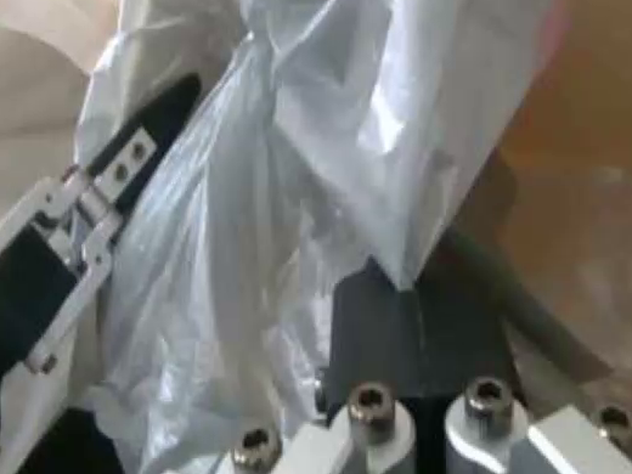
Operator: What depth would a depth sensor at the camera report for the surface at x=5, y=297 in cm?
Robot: 23.7 centimeters
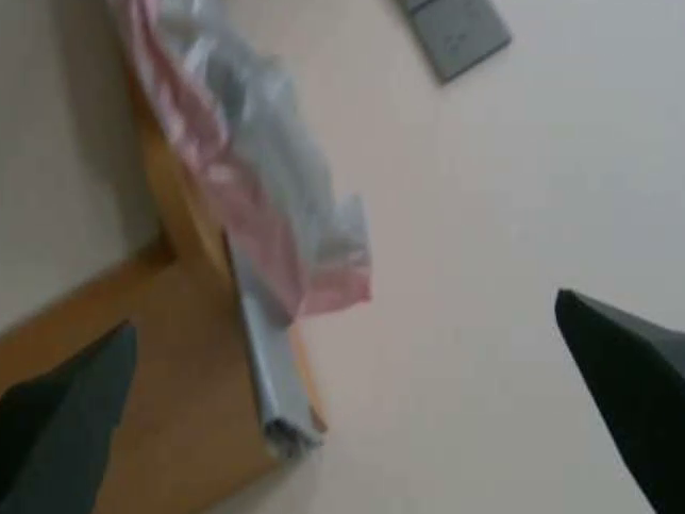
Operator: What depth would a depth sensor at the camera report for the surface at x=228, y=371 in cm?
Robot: 29.9 centimeters
